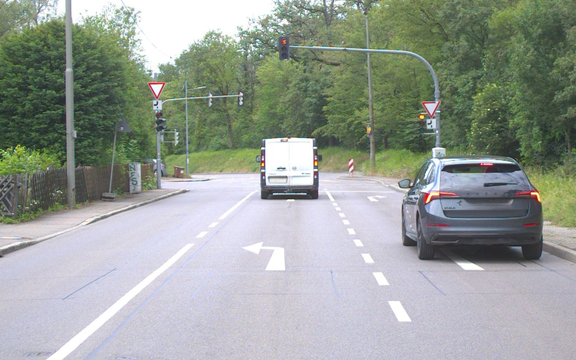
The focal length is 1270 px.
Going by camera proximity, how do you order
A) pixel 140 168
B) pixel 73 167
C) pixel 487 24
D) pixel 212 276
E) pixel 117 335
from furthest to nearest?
pixel 487 24 → pixel 140 168 → pixel 73 167 → pixel 212 276 → pixel 117 335

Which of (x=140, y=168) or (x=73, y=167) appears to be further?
(x=140, y=168)

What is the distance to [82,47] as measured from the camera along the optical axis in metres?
33.8

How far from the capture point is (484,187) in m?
16.7

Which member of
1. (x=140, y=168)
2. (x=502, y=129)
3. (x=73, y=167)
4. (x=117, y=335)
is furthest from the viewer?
(x=502, y=129)

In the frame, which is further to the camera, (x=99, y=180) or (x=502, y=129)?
(x=502, y=129)

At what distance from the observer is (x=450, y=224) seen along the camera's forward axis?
1665 cm

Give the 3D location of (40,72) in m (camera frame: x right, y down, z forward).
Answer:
(-7.44, -3.20, 38.11)

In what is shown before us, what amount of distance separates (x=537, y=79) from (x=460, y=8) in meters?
15.0

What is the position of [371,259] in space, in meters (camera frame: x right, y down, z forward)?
(1.21, 1.13, 18.20)

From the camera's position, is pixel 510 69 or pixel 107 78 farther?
pixel 510 69

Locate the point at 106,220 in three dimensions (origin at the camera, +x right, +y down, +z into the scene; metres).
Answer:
(-4.24, 0.94, 29.73)

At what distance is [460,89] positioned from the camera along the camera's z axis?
61456 mm

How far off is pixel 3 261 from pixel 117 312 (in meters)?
7.80

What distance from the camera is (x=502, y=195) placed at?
16635 millimetres

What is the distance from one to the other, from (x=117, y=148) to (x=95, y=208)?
20.6 ft

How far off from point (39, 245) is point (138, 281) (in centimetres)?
735

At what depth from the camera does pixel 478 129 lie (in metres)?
57.5

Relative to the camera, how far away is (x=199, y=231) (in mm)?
24584

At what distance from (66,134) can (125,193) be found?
5.01 meters

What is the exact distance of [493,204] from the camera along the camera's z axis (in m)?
16.7

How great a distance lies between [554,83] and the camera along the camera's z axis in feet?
157

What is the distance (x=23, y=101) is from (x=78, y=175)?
5303mm
